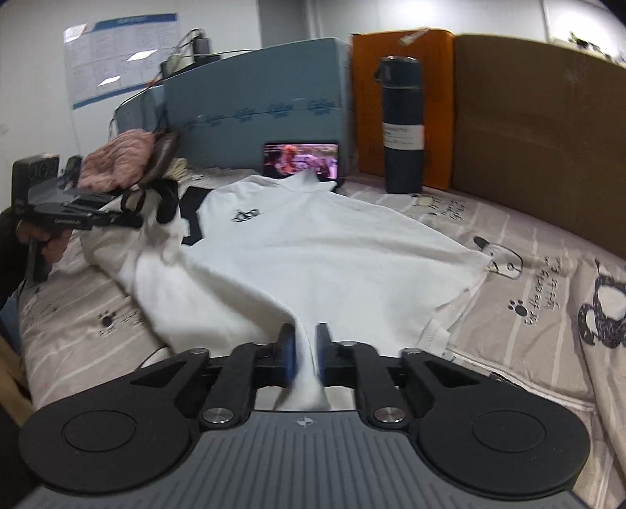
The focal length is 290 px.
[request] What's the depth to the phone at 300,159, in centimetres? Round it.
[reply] 55 centimetres
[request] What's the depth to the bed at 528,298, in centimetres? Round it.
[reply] 21 centimetres
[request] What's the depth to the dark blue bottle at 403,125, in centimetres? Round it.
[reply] 41 centimetres
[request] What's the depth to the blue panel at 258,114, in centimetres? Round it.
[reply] 54 centimetres
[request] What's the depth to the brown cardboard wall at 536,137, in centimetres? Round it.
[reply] 32 centimetres
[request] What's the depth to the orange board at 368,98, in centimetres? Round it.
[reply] 48 centimetres
